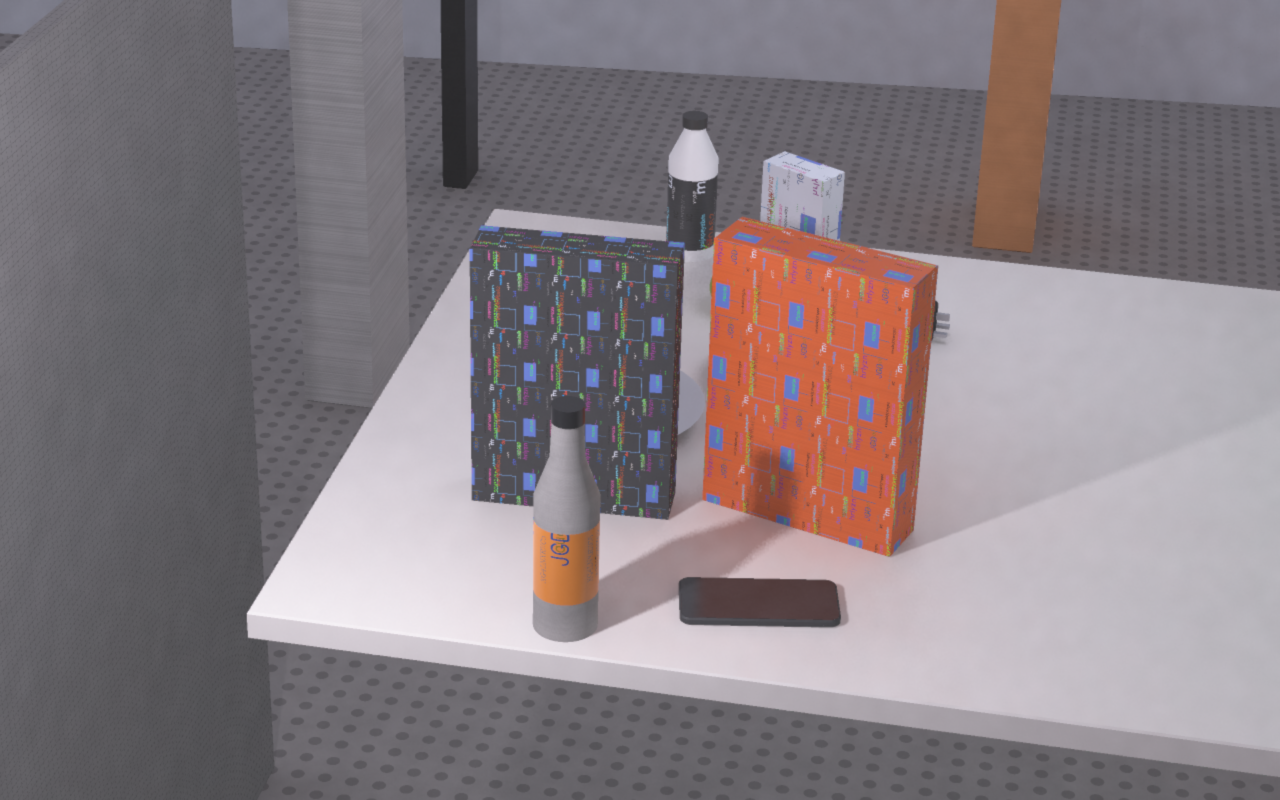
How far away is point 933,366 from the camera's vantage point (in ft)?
8.941

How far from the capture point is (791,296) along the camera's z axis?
7.557 feet

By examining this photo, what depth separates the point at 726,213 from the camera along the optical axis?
17.541 ft

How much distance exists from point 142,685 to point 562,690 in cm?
92.5

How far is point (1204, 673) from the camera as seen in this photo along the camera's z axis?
2214 mm

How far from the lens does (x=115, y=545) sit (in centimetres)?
284.2

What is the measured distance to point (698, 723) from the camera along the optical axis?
370.0 cm

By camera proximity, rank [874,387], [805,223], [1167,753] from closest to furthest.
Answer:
[1167,753], [874,387], [805,223]

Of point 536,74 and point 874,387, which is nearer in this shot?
point 874,387

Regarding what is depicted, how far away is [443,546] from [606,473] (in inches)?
6.93

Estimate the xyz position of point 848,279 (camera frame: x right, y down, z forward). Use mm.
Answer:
(193, -111, 2264)

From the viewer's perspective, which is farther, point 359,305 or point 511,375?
point 359,305

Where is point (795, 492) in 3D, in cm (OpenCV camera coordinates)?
(15.2, 9.0, 239.6)

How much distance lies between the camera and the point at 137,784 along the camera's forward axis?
3009 mm

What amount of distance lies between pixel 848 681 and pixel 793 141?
11.917 feet

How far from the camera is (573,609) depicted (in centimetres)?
221.5

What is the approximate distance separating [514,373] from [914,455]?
0.394 m

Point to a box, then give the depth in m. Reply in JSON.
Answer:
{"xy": [582, 347], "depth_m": 2.345}
